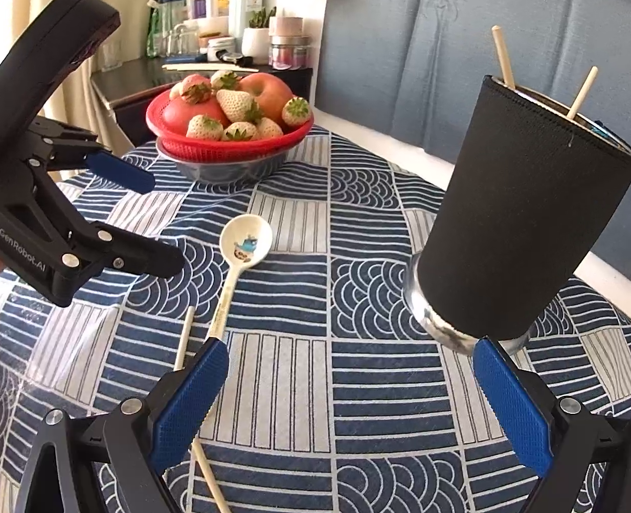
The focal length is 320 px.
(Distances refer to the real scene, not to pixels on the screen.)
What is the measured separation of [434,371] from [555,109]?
0.200m

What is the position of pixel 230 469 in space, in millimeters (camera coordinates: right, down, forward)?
(-46, 109, 131)

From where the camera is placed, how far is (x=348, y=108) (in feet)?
1.583

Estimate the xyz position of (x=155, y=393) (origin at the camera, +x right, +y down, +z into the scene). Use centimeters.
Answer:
(-4.6, 3.8, 7.5)

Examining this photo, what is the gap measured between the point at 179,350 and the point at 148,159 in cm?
28.2

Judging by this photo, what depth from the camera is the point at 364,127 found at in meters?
0.478

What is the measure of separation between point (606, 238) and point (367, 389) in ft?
1.117

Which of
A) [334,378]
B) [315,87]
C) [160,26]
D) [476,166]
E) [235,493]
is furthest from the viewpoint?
[160,26]

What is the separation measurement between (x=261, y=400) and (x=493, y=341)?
0.126 meters

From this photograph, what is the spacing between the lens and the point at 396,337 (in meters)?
0.200

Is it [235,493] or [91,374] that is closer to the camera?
[235,493]

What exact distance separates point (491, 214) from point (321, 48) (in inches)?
18.56

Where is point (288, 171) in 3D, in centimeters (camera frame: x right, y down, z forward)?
(-3.0, -9.3, 33.7)

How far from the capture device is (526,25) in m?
0.218

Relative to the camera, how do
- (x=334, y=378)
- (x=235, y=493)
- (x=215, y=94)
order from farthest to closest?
(x=215, y=94)
(x=334, y=378)
(x=235, y=493)

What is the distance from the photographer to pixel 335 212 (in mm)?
295

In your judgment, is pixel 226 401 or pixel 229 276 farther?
pixel 229 276

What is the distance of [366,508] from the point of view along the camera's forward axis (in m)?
0.120

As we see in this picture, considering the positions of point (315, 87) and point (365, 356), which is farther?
point (315, 87)

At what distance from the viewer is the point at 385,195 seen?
0.326 meters

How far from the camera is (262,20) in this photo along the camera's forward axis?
0.461m

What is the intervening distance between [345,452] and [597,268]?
1.190ft

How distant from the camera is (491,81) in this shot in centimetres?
12.7
